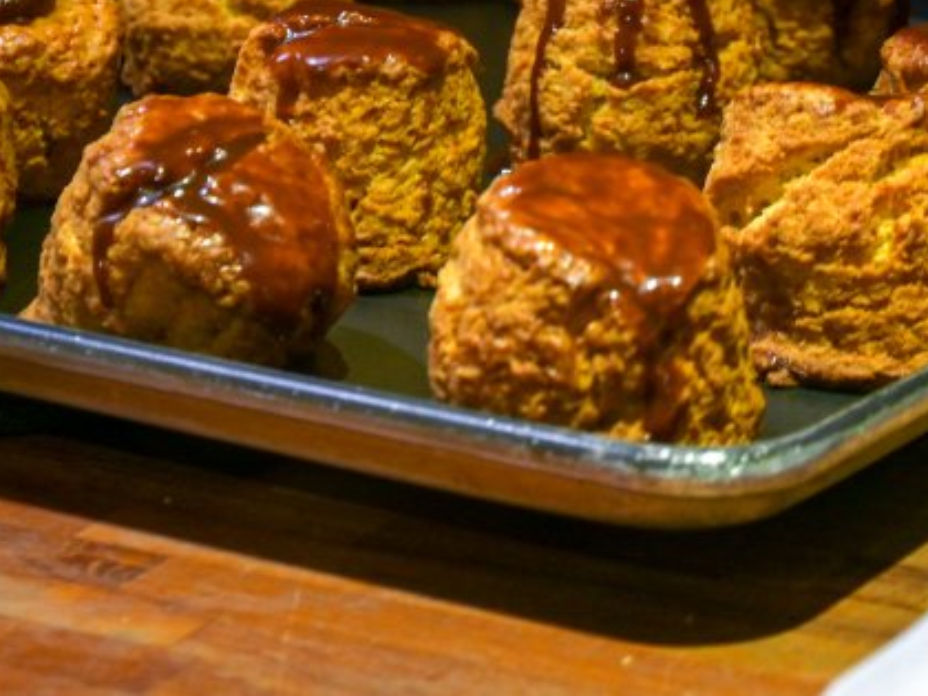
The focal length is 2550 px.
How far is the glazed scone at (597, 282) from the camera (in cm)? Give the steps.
Edges: (428, 316), (749, 316)
Physical size ≈ 20.6 cm
Size in pixels = 749 − 428 = 321 px
Distance from the camera = focal length × physical size / size in pixels = 2550 × 20.6 / 321 = 163.6 cm
